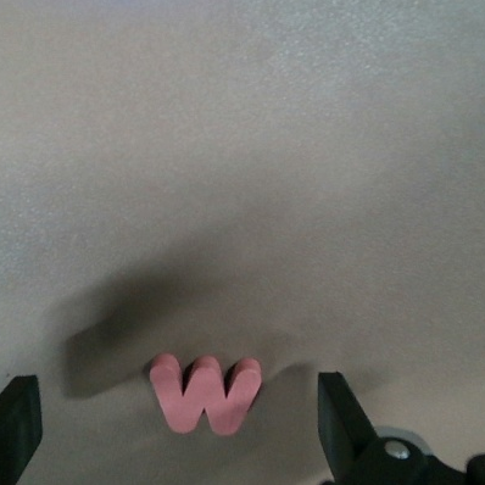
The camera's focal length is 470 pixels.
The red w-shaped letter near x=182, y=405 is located 12 millimeters from the end effector's fingertips.
